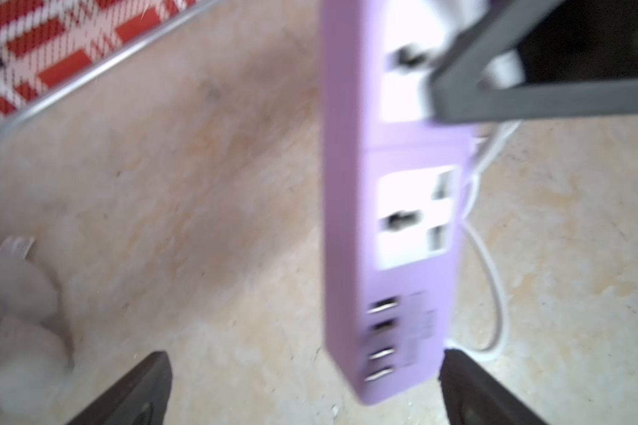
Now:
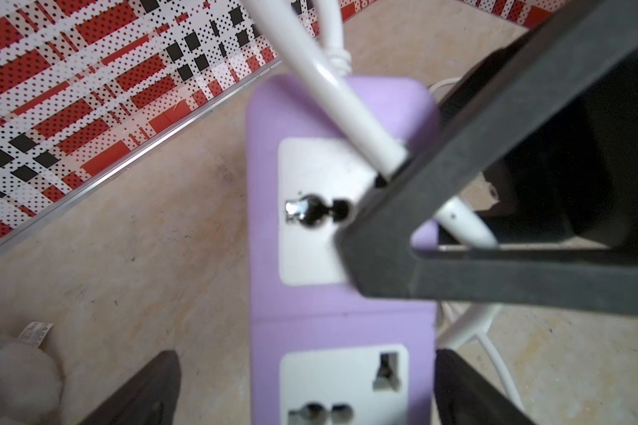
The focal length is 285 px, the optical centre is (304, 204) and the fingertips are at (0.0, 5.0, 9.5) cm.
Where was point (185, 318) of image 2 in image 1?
[184, 227]
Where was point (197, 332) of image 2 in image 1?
[198, 239]
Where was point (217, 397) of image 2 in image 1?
[224, 292]
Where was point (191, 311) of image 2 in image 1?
[189, 221]
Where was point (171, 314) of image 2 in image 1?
[168, 224]
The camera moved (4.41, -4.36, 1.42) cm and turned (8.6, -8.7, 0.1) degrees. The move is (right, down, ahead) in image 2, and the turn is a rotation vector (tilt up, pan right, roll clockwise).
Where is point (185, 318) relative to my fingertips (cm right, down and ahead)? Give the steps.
In image 1: (184, 227)
Lens distortion: small, but non-square pixels can throw off triangulation
Depth by eye ≈ 30.4 cm
Right of the camera ≈ -12.8 cm
Down from the camera ≈ 11.4 cm
From the fingertips = (right, down, depth) − fingertips = (-12.8, 11.4, 30.4) − (0.0, 5.0, 9.5) = (-12.8, 6.4, 20.9) cm
Would the fingertips close on that exact spot? no
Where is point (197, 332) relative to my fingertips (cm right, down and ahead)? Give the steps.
In image 1: (198, 239)
Lens distortion: small, but non-square pixels can throw off triangulation
Depth by eye ≈ 29.6 cm
Right of the camera ≈ -11.1 cm
Down from the camera ≈ 12.5 cm
From the fingertips = (right, down, depth) − fingertips = (-11.1, 12.5, 29.6) − (0.0, 5.0, 9.5) = (-11.1, 7.5, 20.1) cm
Would the fingertips close on that exact spot? no
